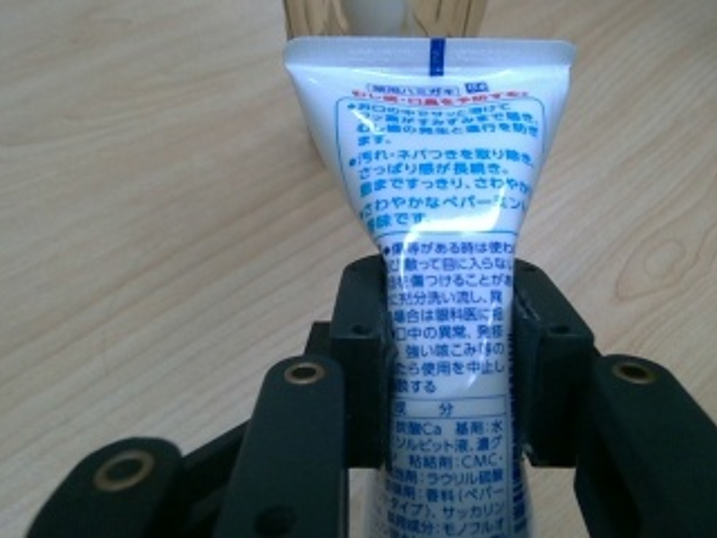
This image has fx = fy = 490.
Give me the depth of the toothpaste tube near (431, 202). Reply in plain English.
Roughly 0.091 m from the viewpoint.
Straight-line distance, the spot at pixel (621, 99) to the spot at pixel (581, 140)? Reply in plain English.
Close to 0.040 m.
how far is the spot at pixel (283, 113) from the spot at pixel (673, 97) in real life
Reply in plain English.
About 0.208 m, straight-line.
Does the spot at pixel (283, 113) fall at a range of less than 0.1 m from the camera? (yes/no)
no
depth of the spot at pixel (621, 99)
Reply in plain English.
It's about 0.250 m away.
please estimate depth for the spot at pixel (579, 81)
Reply in plain English.
Looks like 0.256 m.
Need to know the nearer one: the spot at pixel (283, 126) or the spot at pixel (541, 108). Reply in plain English.
The spot at pixel (541, 108) is closer to the camera.
